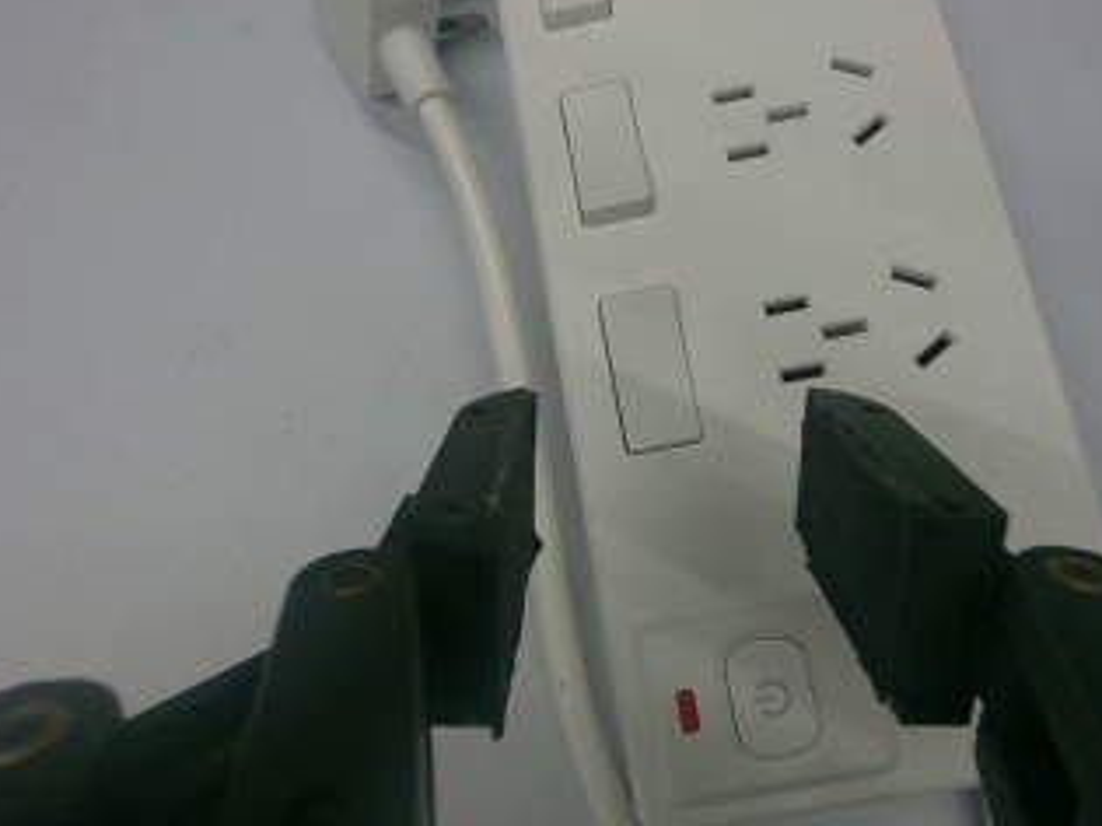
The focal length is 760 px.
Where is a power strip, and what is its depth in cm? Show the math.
Location: (778, 257)
Endpoints: (570, 413), (1039, 335)
Apparent size = sqrt((1039 - 570)**2 + (413 - 335)**2) = 475 px
True size ~ 8.3 cm
Depth = focal length * true size / apparent size = 760 * 8.3 / 475 = 13.3 cm
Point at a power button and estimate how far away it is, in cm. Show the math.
Location: (774, 705)
Endpoints: (759, 643), (785, 752)
Apparent size = sqrt((785 - 759)**2 + (752 - 643)**2) = 112 px
True size ~ 1.7 cm
Depth = focal length * true size / apparent size = 760 * 1.7 / 112 = 11.5 cm
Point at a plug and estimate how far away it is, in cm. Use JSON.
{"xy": [369, 26], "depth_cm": 15.6}
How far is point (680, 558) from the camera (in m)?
0.129
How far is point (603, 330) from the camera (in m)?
0.139
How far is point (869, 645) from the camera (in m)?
0.080
